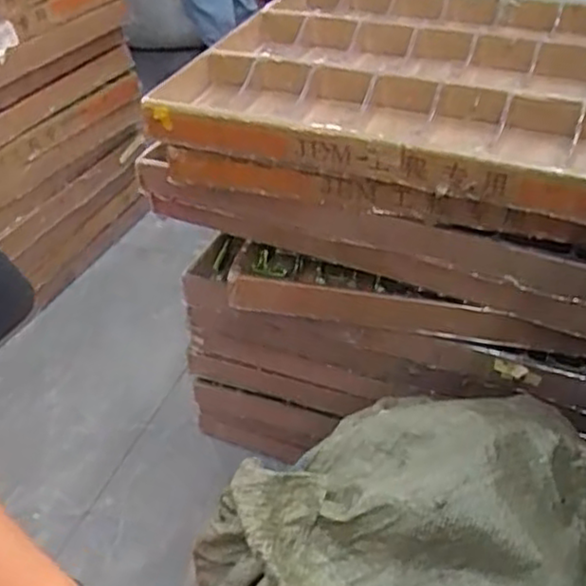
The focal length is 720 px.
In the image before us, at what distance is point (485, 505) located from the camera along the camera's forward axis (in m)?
0.67

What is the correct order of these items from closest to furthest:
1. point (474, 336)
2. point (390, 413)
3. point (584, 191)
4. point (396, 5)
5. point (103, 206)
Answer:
point (584, 191) < point (390, 413) < point (474, 336) < point (396, 5) < point (103, 206)

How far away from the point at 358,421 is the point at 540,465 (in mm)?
200

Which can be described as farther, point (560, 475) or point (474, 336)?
point (474, 336)

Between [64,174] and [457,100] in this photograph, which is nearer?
[457,100]

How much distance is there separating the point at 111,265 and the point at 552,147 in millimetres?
1107

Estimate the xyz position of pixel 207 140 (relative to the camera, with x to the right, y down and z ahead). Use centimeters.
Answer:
(-9.8, -17.5, 84.8)

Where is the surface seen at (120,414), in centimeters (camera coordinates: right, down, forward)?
(-31.5, 22.4, 134.4)

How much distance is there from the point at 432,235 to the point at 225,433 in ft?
1.83

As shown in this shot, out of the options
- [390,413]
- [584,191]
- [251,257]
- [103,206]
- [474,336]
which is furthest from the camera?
[103,206]

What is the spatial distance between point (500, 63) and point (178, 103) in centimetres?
43.2

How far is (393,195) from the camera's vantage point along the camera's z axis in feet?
2.62

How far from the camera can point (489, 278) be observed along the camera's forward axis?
2.637 feet

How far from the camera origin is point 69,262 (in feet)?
5.33

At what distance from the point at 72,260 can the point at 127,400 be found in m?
0.42

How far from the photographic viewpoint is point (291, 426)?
1.12 m

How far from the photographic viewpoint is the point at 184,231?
172.6cm

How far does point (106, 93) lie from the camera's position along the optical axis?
59.32 inches

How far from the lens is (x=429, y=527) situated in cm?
68.0

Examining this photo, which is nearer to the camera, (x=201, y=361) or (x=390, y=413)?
(x=390, y=413)

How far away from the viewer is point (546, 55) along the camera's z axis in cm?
92.2

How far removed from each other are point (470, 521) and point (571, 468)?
0.14 m

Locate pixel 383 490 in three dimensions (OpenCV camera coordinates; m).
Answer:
(0.089, 0.194, 0.699)
